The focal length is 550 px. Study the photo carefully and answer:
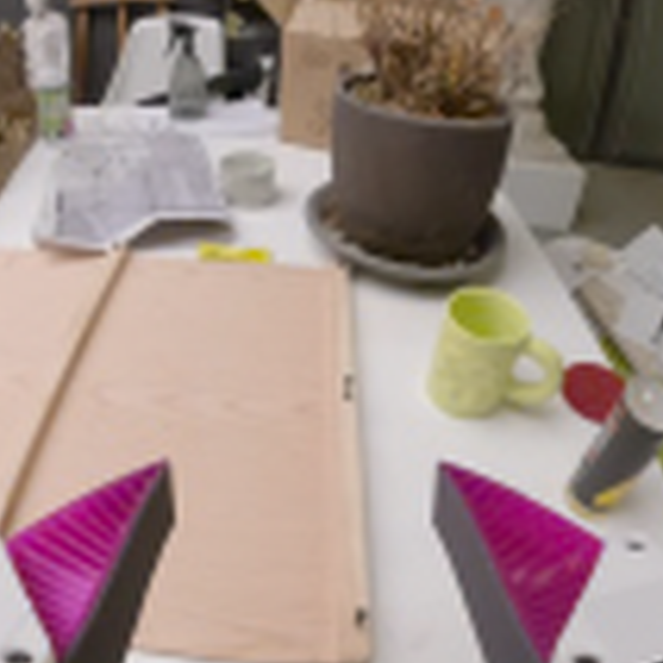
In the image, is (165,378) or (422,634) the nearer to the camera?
(422,634)

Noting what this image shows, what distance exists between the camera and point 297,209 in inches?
30.69

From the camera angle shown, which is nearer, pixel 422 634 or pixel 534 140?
pixel 422 634

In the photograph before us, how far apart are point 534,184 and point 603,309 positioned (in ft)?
4.129

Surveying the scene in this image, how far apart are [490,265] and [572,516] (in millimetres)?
330

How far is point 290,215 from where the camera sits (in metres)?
0.762

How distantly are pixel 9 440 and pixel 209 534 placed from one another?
19.9 centimetres

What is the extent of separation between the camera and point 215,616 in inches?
13.05

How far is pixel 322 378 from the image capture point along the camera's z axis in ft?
1.710

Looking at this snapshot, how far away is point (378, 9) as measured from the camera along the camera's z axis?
548 mm

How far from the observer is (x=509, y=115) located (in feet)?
1.908

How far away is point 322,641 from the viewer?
1.071 feet

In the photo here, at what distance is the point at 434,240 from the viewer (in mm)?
637

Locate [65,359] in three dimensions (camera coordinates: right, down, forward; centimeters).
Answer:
(-25.2, 3.2, 47.9)

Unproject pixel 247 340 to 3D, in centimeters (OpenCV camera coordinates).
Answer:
(-8.5, 1.0, 55.1)

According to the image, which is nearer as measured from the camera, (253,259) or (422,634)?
(422,634)

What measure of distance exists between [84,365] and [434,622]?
1.271ft

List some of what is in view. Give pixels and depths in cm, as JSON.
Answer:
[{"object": "grey pot", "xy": [422, 178], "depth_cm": 57.4}]
